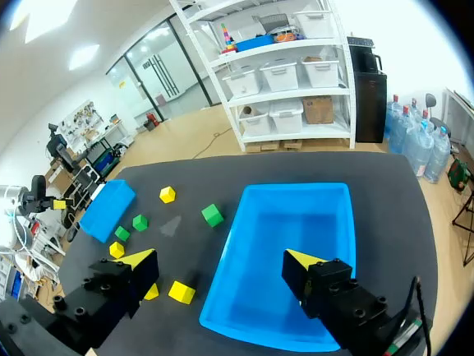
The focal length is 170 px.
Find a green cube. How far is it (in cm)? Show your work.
Location: (210, 213)
Edge pixels: (207, 207), (218, 223)
Size in pixels = sqrt((218 - 207)^2 + (223 - 207)^2) = 19 px
Actual size: about 4.0 cm
Distance from the camera = focal length * actual size / size in pixels = 170 * 4.0 / 19 = 35.8 cm
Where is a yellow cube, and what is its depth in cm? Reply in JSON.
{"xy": [180, 292], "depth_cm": 24.7}
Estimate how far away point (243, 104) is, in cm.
137.4
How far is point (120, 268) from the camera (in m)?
0.063
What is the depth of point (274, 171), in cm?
39.6
